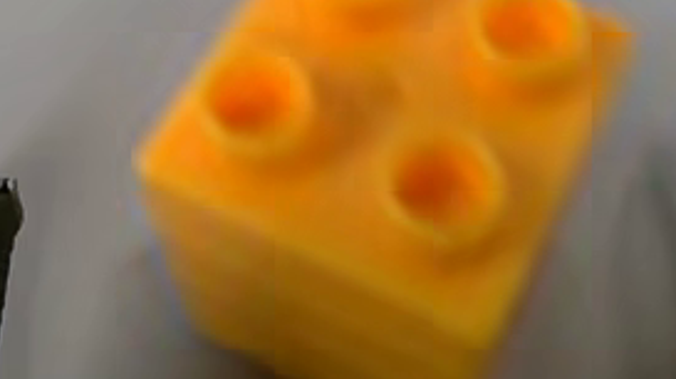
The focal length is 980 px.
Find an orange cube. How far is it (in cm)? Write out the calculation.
Position in the image: (360, 174)
Edges: (188, 84), (545, 238)
Apparent size = √((545 - 188)² + (238 - 84)²) = 389 px
Real size ≈ 3.3 cm
Distance from the camera = focal length × real size / apparent size = 980 × 3.3 / 389 = 8.3 cm
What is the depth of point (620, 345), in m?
0.106
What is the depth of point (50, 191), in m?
0.117
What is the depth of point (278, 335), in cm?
9.7
